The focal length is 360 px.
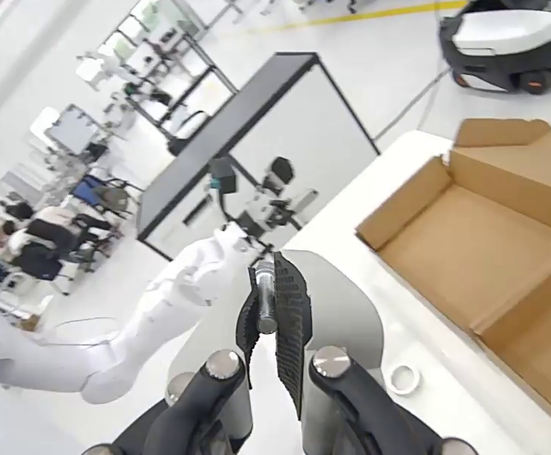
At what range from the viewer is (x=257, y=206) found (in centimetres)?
64.7

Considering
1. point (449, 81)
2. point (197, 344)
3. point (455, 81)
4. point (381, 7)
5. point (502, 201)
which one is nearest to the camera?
point (197, 344)

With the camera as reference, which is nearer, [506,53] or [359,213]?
[359,213]

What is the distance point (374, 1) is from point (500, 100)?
2.797 m

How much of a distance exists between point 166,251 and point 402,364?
0.842 meters

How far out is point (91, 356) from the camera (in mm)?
651

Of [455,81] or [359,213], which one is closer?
[359,213]

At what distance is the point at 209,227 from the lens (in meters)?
1.147

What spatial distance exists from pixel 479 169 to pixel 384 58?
8.994 ft

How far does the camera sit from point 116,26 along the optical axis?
5.961 meters

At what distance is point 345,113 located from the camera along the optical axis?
1.124m

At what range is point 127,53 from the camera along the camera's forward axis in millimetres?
5949

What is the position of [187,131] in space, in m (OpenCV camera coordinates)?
(-0.978, -1.033, 4.132)

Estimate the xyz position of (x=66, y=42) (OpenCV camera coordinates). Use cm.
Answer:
(-321.3, -280.9, 592.1)

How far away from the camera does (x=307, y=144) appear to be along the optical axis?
1123mm

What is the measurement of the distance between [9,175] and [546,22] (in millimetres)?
6792

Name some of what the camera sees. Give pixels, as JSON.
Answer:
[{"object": "pin", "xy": [263, 300]}]

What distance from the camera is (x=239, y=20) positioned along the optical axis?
5.969 meters
